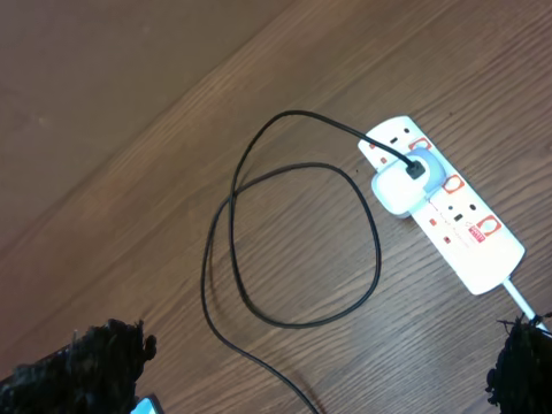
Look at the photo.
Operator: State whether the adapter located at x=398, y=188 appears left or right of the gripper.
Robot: Right.
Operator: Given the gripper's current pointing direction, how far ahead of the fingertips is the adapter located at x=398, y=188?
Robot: 26.8 cm.
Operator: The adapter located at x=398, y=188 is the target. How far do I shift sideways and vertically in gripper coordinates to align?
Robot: 6.9 cm right / 6.5 cm down.
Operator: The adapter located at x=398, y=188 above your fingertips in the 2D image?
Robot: Yes.
